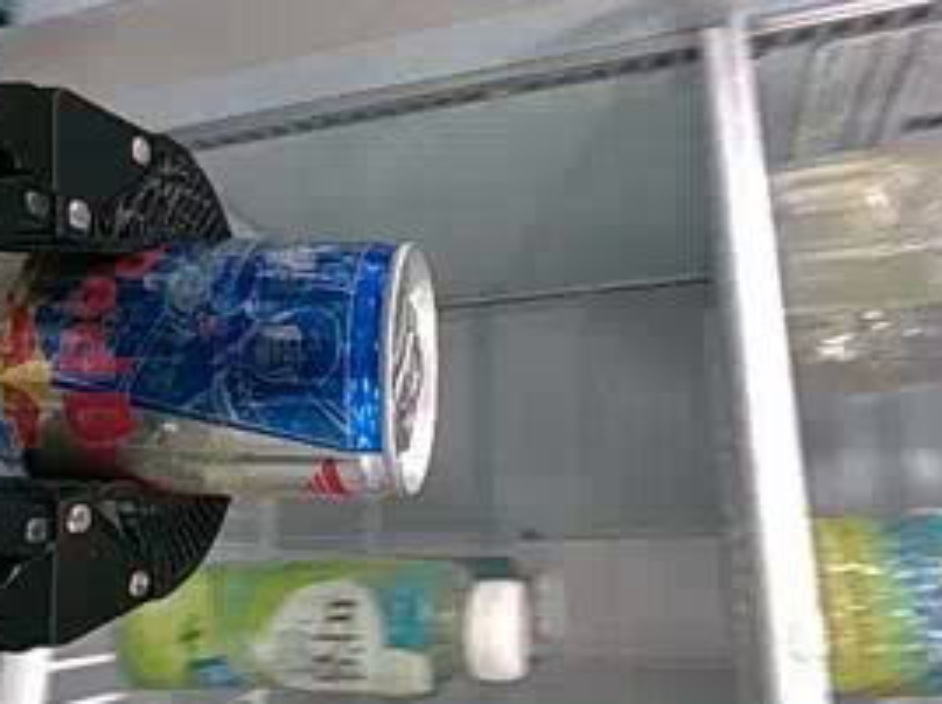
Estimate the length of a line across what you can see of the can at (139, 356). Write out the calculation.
Real span ≈ 4.4 cm
Opposite edges: (137, 477), (142, 252)
Span in pixels = √((142 − 137)² + (477 − 252)²) = 225 px
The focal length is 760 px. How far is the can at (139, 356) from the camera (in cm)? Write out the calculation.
Distance from the camera = focal length × real span / span in pixels = 760 × 4.4 / 225 = 14.9 cm
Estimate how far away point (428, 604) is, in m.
0.308
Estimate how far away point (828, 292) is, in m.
0.287
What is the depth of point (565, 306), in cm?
61.9
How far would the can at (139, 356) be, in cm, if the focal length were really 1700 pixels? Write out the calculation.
Distance from the camera = focal length × real span / span in pixels = 1700 × 4.4 / 225 = 33.2 cm
